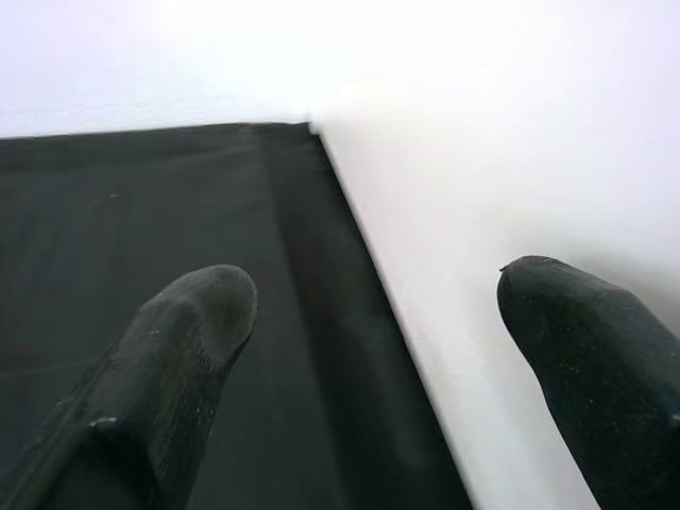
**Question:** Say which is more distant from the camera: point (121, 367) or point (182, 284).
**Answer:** point (182, 284)

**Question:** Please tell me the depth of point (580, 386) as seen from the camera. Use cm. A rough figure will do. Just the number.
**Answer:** 7

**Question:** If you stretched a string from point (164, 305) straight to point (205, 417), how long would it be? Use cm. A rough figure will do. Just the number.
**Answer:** 2

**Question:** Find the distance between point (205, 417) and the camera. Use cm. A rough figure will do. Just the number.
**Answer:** 7

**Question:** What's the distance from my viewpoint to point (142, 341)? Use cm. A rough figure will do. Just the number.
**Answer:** 6

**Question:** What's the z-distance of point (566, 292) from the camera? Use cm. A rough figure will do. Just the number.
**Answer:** 8

